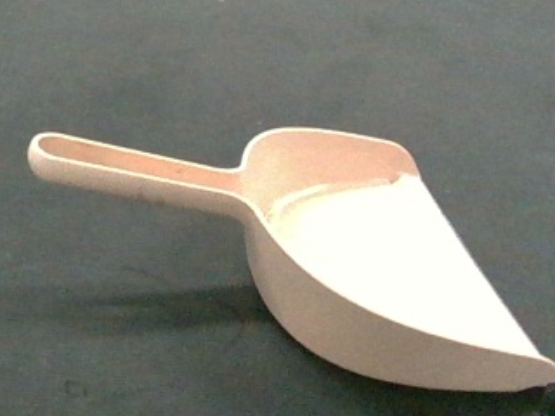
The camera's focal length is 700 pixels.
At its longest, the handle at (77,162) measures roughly 11.8 cm.
